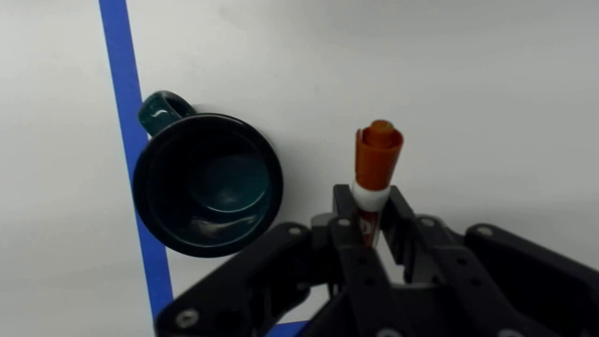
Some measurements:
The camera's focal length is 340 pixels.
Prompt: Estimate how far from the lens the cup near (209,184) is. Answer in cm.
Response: 32.1 cm

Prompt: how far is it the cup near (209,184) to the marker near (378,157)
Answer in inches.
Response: 8.6 in

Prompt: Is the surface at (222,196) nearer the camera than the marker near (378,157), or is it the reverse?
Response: The marker near (378,157)

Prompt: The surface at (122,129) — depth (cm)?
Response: 32.5 cm

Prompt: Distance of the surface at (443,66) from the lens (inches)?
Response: 13.0 in

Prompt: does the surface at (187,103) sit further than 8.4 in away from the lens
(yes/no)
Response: Yes

